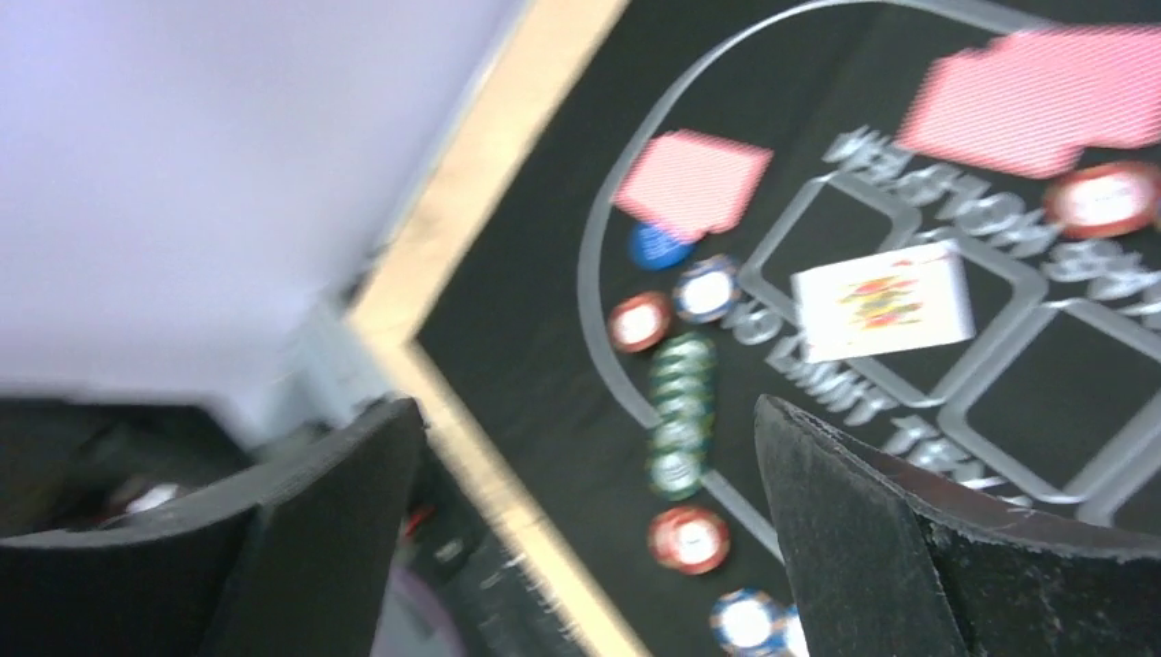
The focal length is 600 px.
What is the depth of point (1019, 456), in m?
0.323
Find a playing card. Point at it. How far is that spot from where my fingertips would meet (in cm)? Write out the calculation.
Where the fingertips would meet: pixel (583, 442), depth ≈ 14.8 cm
Playing card: pixel (885, 304), depth ≈ 37.4 cm
Ahead = object depth − fingertip depth = 37.4 − 14.8 = 22.6 cm
Right of the fingertips ≈ 18.7 cm
Down from the fingertips ≈ -4.6 cm
Distance = √(ahead² + right² + down²) = √(22.6² + 18.7² + (-4.6)²) = 29.7 cm
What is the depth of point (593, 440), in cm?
47.9
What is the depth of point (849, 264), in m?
0.390
